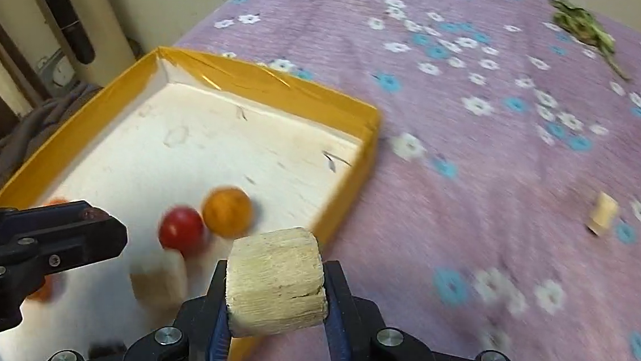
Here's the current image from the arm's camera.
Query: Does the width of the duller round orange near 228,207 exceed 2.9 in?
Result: Nope.
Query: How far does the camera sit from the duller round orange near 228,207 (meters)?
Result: 0.208 m.
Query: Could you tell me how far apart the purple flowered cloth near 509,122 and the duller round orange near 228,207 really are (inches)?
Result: 9.2 in.
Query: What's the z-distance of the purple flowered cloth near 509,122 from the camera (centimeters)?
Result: 24.0 cm.
